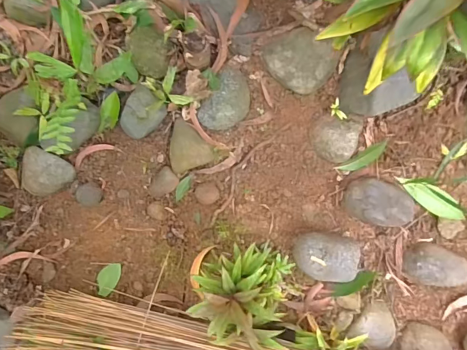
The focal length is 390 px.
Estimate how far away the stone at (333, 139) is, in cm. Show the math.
Edge pixels: (310, 132), (361, 132)
Physical size ≈ 8.6 cm
Apparent size = 361 − 310 = 51 px
Depth = focal length × physical size / apparent size = 390 × 8.6 / 51 = 65.8 cm
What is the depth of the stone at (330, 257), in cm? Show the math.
Edge pixels: (292, 256), (361, 256)
Physical size ≈ 11.3 cm
Apparent size = 361 − 292 = 69 px
Depth = focal length × physical size / apparent size = 390 × 11.3 / 69 = 63.9 cm
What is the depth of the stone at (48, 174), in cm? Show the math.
Edge pixels: (20, 171), (76, 171)
Physical size ≈ 9.8 cm
Apparent size = 76 − 20 = 56 px
Depth = focal length × physical size / apparent size = 390 × 9.8 / 56 = 68.3 cm
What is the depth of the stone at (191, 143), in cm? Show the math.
Edge pixels: (180, 118), (180, 175)
Physical size ≈ 9.8 cm
Apparent size = 175 − 118 = 57 px
Depth = focal length × physical size / apparent size = 390 × 9.8 / 57 = 67.1 cm
